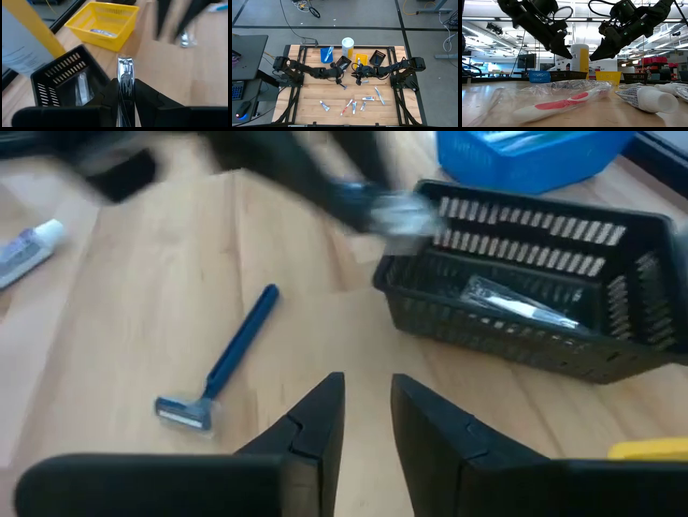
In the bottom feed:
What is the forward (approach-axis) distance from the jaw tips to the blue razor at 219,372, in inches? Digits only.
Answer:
3.9
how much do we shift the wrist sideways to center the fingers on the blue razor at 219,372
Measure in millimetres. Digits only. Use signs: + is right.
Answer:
-87
